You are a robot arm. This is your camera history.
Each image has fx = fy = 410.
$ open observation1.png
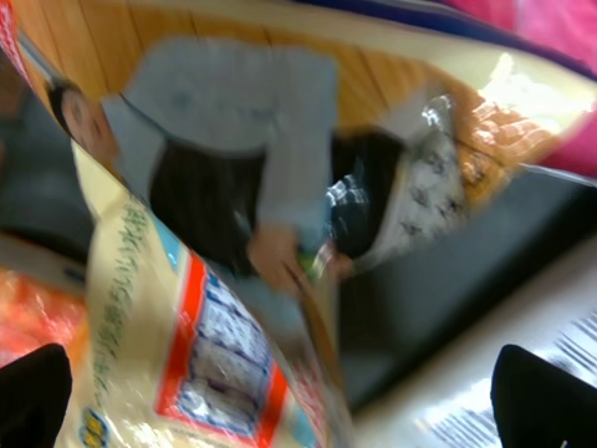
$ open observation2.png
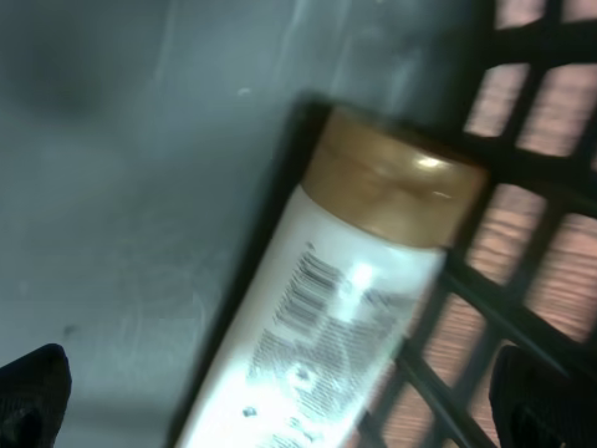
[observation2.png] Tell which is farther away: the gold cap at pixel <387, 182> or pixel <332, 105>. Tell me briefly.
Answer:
Pixel <332, 105> is more distant.
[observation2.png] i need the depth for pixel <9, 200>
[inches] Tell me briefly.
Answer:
Looks like 5 inches.
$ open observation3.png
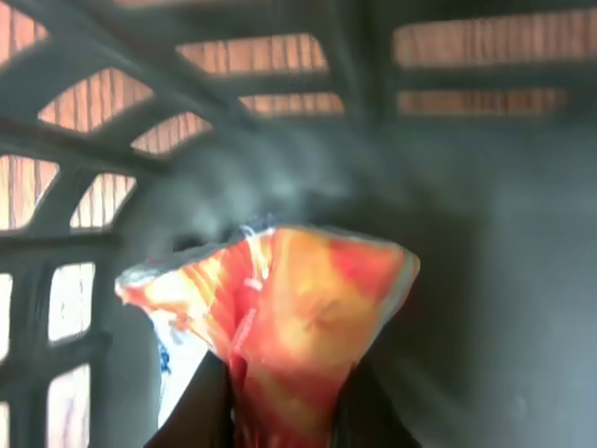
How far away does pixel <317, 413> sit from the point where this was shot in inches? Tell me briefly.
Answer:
3 inches or so.
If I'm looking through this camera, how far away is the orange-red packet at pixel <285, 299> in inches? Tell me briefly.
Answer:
About 3 inches.
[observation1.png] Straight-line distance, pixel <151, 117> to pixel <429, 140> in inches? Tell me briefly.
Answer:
approx 2 inches
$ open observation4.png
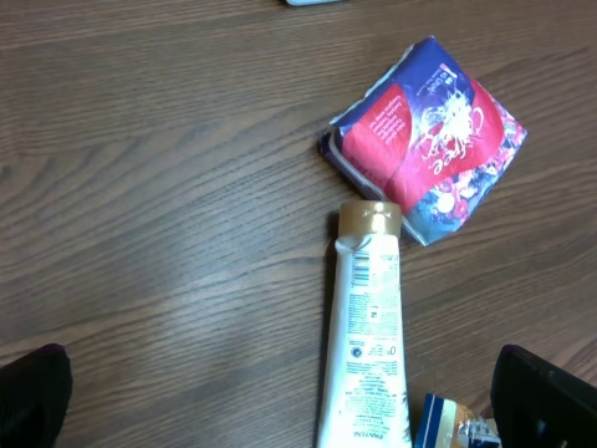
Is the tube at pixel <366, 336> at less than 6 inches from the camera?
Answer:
No
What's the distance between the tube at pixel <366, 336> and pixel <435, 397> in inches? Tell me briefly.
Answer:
~3 inches
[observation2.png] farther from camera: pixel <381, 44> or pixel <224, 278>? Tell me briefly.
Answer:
I think pixel <224, 278>.
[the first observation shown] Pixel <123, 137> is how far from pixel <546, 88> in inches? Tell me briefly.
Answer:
~3 inches
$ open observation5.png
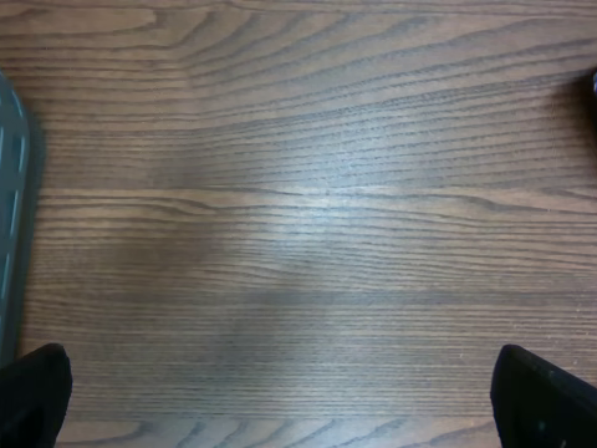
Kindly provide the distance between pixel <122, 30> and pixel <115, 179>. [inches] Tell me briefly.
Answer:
Looks like 4 inches.
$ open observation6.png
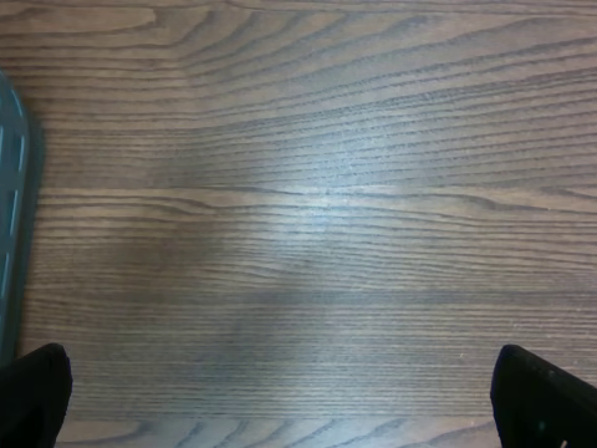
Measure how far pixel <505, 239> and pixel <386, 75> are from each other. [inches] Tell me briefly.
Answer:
About 6 inches apart.
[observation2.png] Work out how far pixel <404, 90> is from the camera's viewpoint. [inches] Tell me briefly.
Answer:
Somewhere near 6 inches.
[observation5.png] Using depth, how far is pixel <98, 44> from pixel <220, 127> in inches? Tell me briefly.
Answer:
Roughly 4 inches.
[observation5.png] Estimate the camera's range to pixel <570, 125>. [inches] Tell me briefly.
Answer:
Around 12 inches.
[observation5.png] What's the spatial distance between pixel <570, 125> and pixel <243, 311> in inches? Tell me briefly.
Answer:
I get 11 inches.
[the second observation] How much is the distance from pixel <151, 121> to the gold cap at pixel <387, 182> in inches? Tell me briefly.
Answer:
Best guess: 3 inches.
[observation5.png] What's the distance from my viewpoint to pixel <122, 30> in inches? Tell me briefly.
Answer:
Close to 11 inches.
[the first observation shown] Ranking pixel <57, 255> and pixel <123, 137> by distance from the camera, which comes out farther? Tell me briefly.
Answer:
Pixel <57, 255> is more distant.
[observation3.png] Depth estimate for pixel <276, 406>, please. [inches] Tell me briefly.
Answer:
About 3 inches.
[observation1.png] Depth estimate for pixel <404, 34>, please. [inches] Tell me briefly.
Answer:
Pixel <404, 34> sits about 3 inches away.
